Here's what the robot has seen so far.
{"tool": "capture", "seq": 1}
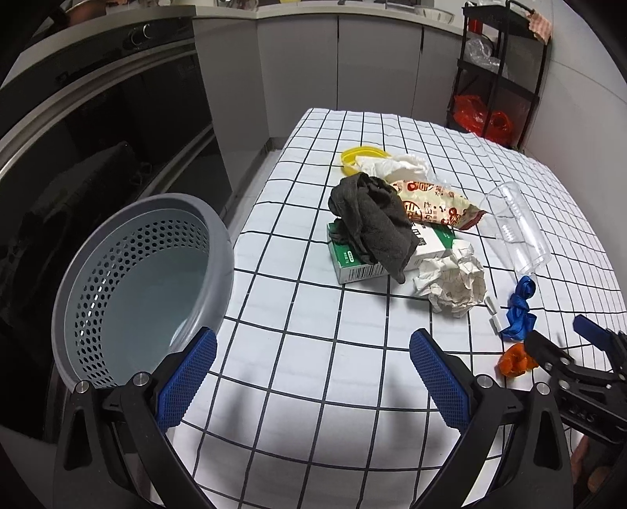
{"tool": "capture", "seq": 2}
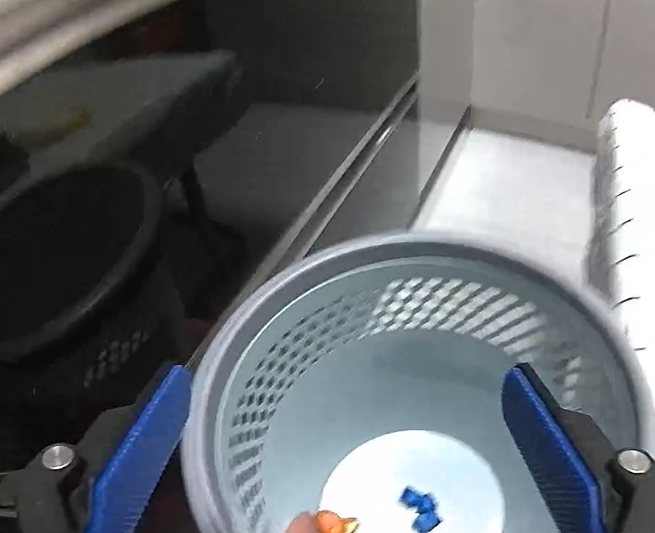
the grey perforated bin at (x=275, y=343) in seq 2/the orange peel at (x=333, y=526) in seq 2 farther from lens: the orange peel
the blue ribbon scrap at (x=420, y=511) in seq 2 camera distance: 390 mm
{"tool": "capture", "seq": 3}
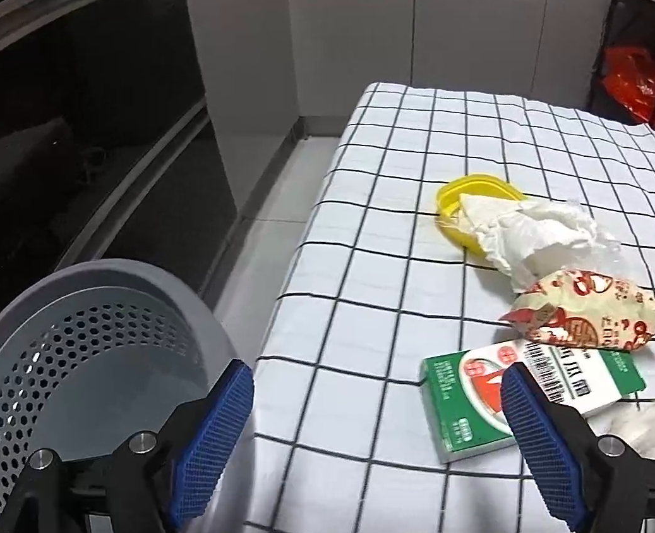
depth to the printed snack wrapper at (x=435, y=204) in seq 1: 201 mm
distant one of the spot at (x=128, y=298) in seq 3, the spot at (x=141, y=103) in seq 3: the spot at (x=141, y=103) in seq 3
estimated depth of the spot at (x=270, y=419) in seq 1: 137 mm
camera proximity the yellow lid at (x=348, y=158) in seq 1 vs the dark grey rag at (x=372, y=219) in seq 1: the dark grey rag
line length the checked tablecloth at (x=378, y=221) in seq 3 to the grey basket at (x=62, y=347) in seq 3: 297 mm
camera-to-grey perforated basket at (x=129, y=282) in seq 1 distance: 300 mm
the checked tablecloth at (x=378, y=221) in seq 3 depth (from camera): 291 mm
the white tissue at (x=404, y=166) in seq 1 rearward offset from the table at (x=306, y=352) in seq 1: 55 mm
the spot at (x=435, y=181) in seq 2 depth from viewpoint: 1050 mm
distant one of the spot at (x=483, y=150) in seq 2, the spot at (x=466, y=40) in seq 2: the spot at (x=483, y=150) in seq 2
